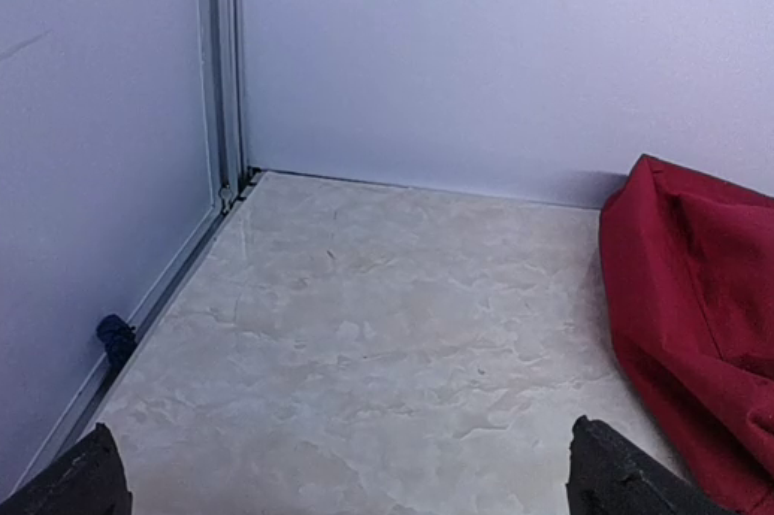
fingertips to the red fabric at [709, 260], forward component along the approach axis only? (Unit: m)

0.202 m

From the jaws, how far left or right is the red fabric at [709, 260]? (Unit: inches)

10.5 in right

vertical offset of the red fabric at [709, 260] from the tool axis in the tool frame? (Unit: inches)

3.6 in down

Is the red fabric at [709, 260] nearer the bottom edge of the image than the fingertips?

no

